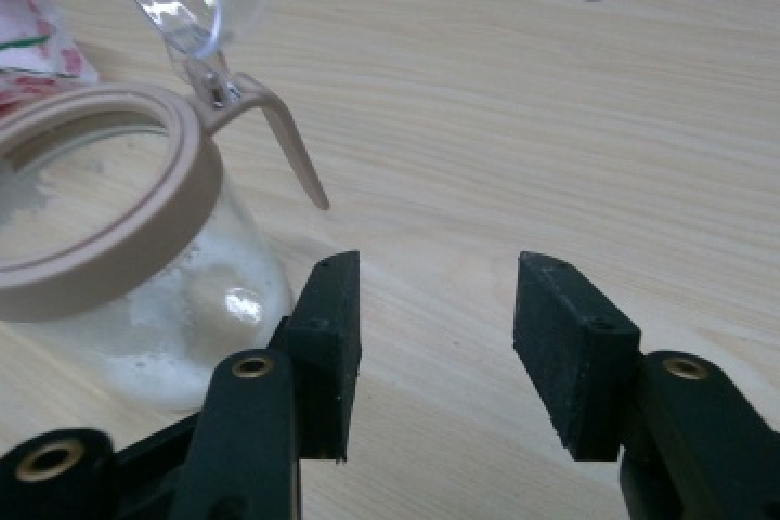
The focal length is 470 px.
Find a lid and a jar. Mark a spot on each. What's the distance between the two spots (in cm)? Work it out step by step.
Lid: at (81, 183), depth ≈ 16.2 cm
Jar: at (102, 250), depth ≈ 11.0 cm
Difference in the image plane ≈ 4.7 cm
Depth difference = 16.2 − 11.0 = 5.2 cm
Distance = √(difference in the image plane² + depth difference²) = √(4.7² + 5.2²) = 7.0 cm
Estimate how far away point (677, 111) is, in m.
0.249
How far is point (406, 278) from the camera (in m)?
0.206
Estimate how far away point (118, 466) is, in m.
0.061
